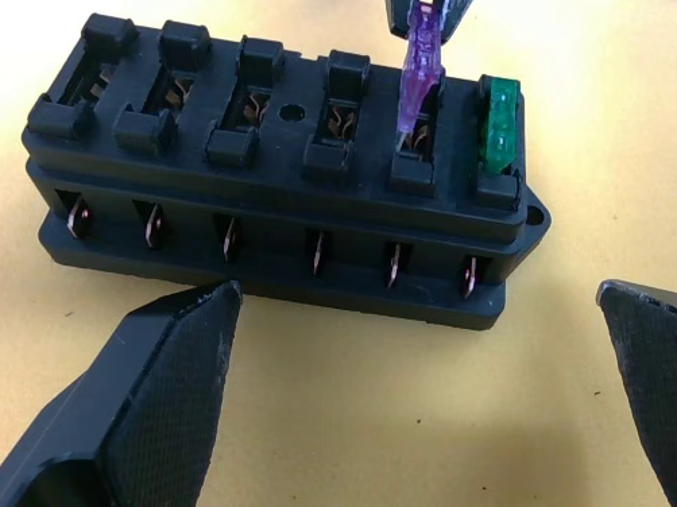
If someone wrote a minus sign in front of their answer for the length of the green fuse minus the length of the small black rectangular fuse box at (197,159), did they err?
no
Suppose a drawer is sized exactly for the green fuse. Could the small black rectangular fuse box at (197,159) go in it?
no
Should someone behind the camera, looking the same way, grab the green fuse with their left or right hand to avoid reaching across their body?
right
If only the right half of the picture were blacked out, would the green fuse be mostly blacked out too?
yes
